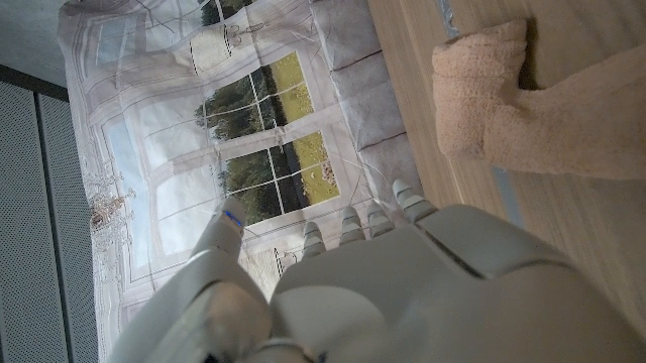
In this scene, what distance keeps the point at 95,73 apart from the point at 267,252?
0.68 metres

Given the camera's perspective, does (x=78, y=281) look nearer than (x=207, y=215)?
No

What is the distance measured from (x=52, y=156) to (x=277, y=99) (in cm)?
138.5

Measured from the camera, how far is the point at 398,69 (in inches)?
16.43

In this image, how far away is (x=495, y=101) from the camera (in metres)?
0.14

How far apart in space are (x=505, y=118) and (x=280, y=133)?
44.2 centimetres

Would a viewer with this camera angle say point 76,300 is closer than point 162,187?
No

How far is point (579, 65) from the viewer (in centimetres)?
11.7

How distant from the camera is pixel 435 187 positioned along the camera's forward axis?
388 mm

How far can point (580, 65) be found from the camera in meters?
0.12

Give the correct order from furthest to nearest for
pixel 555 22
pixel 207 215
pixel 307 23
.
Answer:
pixel 307 23, pixel 207 215, pixel 555 22

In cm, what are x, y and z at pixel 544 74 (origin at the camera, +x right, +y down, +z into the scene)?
(13.9, -6.4, 13.8)

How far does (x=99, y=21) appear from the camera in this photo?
0.70 metres

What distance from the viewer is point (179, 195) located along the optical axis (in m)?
0.50

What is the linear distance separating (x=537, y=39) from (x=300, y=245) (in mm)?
410

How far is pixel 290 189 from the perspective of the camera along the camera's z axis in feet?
1.60

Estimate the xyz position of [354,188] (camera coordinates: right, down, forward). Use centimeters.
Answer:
(7.7, 0.1, 47.2)

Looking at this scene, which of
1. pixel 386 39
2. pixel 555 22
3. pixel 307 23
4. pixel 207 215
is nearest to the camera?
pixel 555 22

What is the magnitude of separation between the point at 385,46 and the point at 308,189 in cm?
31.5

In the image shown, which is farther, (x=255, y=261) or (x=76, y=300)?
(x=76, y=300)

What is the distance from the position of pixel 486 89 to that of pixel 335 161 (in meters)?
0.35

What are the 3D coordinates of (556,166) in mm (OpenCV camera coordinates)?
(127, -10, 119)

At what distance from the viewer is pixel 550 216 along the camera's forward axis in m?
0.16
